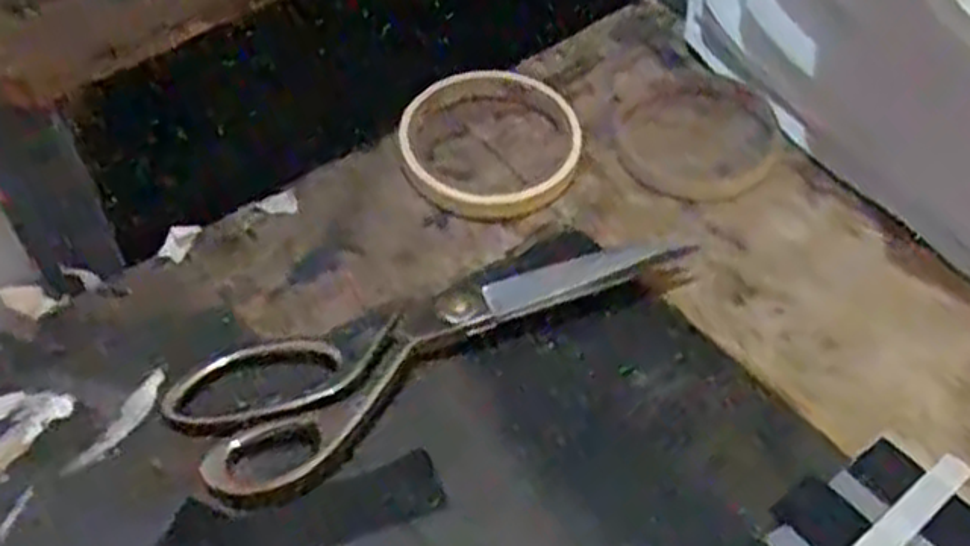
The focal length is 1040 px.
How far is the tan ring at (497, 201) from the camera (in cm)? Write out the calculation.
Edges: (398, 142), (583, 142)
Physical size parallel to the image plane ≈ 9.1 cm
Apparent size = 583 - 398 = 185 px
Distance = focal length × physical size / apparent size = 1040 × 9.1 / 185 = 51.2 cm
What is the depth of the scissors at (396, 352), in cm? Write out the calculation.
Edges: (211, 493), (697, 248)
Physical size parallel to the image plane ≈ 23.2 cm
Apparent size = √((697 - 211)² + (493 - 248)²) = 544 px
Distance = focal length × physical size / apparent size = 1040 × 23.2 / 544 = 44.4 cm
